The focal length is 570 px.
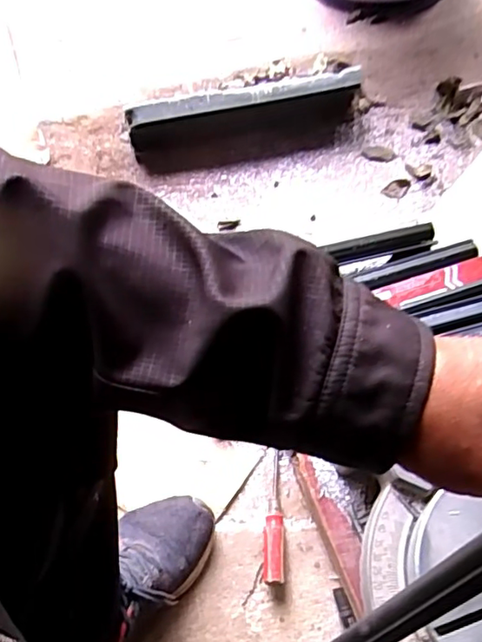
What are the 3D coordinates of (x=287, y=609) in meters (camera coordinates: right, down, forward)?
(0.055, 0.345, 0.629)

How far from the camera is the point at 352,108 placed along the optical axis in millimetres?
1011

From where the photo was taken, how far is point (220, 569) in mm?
648

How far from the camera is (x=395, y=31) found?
3.452ft

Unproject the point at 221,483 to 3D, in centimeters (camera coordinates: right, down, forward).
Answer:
(-2.6, 21.5, 70.7)

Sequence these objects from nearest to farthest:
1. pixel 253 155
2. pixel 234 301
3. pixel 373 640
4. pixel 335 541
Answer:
1. pixel 234 301
2. pixel 373 640
3. pixel 335 541
4. pixel 253 155

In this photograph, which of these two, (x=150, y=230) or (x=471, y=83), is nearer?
(x=150, y=230)

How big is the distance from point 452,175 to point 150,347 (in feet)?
2.79

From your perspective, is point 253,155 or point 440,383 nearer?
point 440,383

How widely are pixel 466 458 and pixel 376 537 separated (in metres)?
0.41

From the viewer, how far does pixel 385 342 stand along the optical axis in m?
0.25

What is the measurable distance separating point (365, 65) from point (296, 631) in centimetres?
87.5

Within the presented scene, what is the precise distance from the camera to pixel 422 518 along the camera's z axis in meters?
0.61

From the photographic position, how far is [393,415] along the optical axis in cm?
24.2

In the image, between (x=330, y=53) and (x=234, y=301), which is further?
(x=330, y=53)

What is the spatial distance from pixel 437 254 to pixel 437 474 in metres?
0.65

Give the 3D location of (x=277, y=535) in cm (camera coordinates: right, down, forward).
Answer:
(4.3, 26.2, 65.1)

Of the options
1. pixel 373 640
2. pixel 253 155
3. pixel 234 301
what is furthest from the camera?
pixel 253 155

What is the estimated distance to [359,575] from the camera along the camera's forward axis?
0.62m

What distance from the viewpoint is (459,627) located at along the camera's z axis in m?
0.54

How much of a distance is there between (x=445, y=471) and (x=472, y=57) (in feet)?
3.20

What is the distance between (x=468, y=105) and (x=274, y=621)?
88.1 cm

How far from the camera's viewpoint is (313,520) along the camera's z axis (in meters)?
0.68
